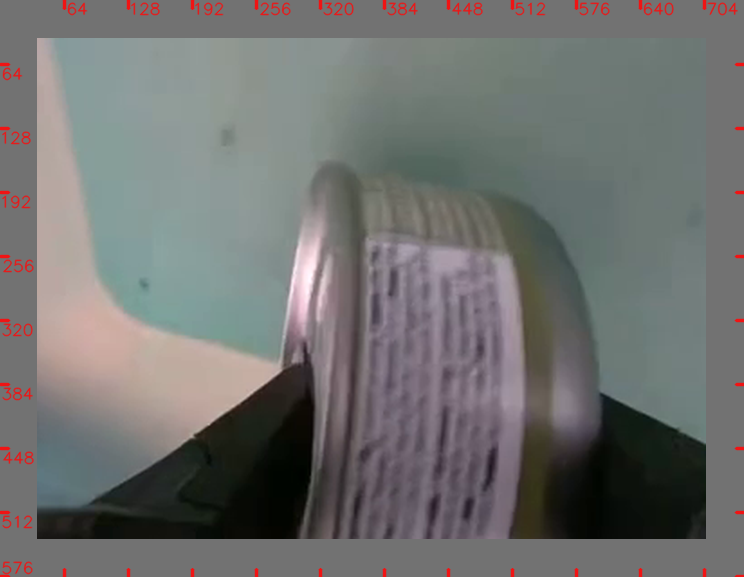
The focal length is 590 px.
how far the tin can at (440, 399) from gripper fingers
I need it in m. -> Approximately 0.034 m
